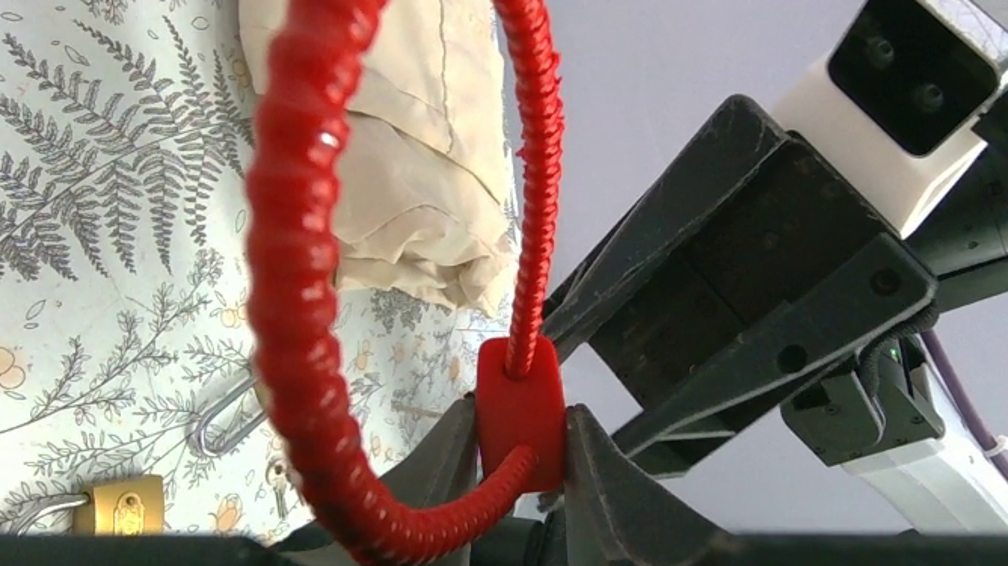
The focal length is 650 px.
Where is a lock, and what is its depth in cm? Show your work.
Pixel: (121, 512)
Edge pixels: (83, 505), (163, 505)
Apparent size = 163 - 83 = 80 px
True size ≈ 3.0 cm
Depth = focal length · true size / apparent size = 650 · 3.0 / 80 = 24.4 cm
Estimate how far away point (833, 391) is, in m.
0.276
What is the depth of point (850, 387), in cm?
27.0
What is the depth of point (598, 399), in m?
0.853
